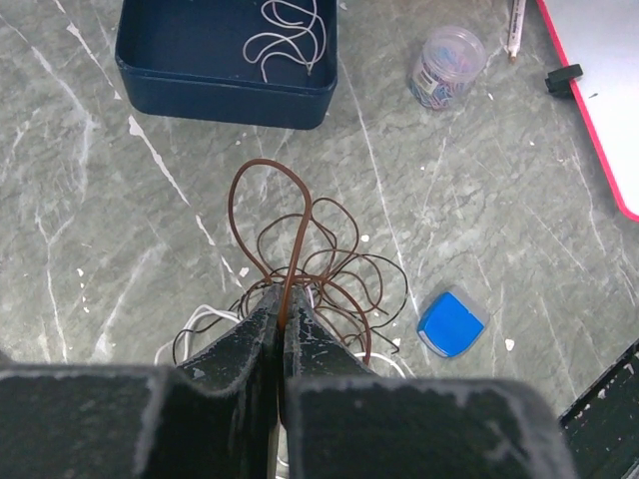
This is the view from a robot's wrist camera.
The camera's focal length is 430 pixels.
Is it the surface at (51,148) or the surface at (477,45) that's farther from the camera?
That's the surface at (477,45).
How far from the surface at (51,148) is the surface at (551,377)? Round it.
Around 48 cm, point to point.
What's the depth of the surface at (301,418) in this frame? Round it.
Roughly 3 cm from the viewpoint.
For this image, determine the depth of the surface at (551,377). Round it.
It's roughly 39 cm from the lens.
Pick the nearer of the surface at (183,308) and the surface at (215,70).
I'd say the surface at (183,308).
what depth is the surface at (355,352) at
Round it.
Estimated at 36 cm.
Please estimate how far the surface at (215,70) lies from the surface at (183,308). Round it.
Roughly 23 cm.
